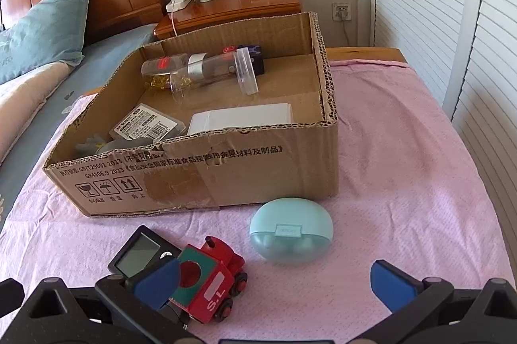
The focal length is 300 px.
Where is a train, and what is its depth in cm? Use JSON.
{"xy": [211, 285], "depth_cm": 16.2}
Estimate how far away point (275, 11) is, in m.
0.77
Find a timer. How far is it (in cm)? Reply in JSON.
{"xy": [140, 252], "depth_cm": 22.1}
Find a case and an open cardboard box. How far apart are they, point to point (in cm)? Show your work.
Case: at (291, 236), depth ≈ 19.9 cm
Open cardboard box: at (227, 174), depth ≈ 20.9 cm
Offset in the image plane ≈ 6.1 cm
Depth offset = 20.9 - 19.9 = 1.0 cm
Total distance = √(offset in the image plane² + depth offset²) = √(6.1² + 1.0²) = 6.2 cm
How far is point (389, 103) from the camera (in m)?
0.30
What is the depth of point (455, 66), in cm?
49.4
